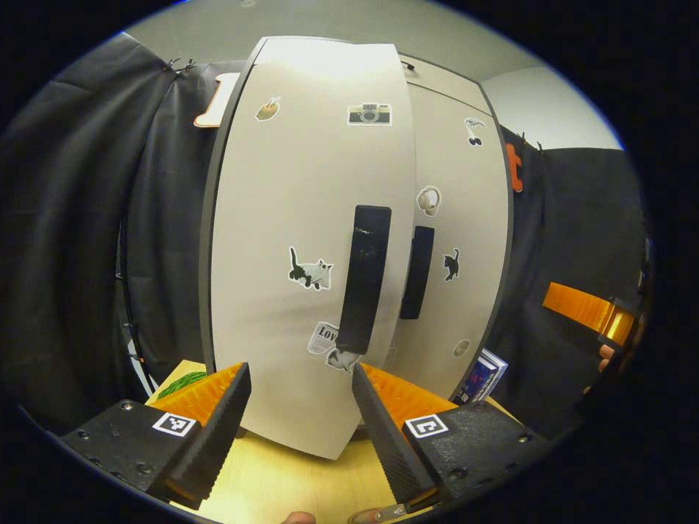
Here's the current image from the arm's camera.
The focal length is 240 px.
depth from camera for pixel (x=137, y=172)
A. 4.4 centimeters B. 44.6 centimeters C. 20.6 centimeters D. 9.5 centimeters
B.
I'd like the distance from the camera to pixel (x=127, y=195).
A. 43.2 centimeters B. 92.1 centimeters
A.
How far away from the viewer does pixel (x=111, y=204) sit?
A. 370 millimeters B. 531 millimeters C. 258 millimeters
A.
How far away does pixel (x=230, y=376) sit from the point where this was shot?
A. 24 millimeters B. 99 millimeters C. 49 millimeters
B.
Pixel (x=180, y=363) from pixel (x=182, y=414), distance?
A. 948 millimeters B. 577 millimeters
A.
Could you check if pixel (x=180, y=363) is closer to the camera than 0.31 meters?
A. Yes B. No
B.
